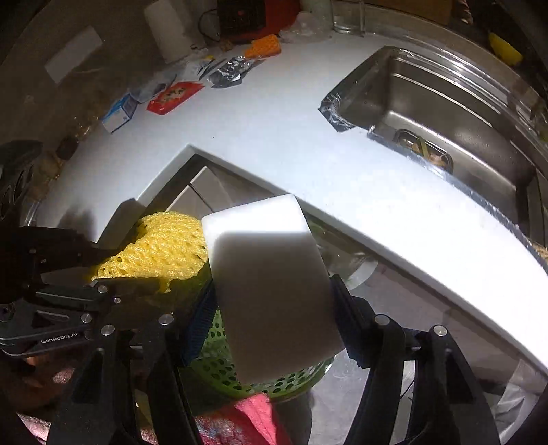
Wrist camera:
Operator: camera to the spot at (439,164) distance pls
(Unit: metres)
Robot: 0.371 metres
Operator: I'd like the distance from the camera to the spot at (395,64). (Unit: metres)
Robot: 0.318 metres
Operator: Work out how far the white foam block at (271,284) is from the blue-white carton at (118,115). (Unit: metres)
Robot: 0.460 metres
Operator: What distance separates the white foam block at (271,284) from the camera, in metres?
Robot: 0.105 metres
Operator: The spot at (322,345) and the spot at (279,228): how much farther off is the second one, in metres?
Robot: 0.031 metres
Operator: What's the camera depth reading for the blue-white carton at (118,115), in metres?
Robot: 0.308 metres
